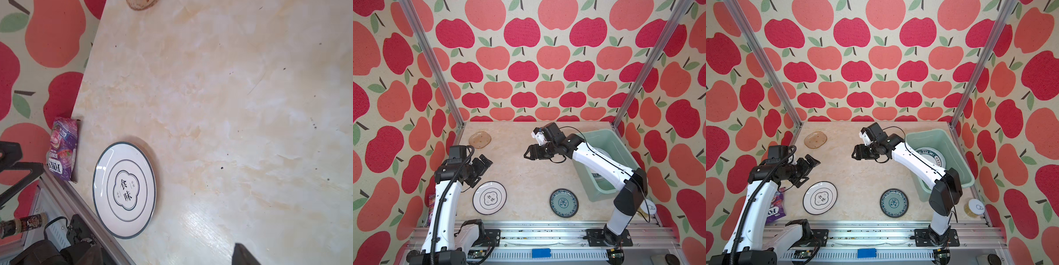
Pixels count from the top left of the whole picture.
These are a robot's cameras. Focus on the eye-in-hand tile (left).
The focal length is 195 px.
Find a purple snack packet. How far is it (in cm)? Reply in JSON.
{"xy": [63, 150], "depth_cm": 50.1}
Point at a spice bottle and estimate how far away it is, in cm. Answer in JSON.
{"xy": [22, 224], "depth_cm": 53.2}
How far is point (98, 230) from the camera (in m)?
0.452
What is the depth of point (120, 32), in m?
0.463
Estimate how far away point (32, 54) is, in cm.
46.7
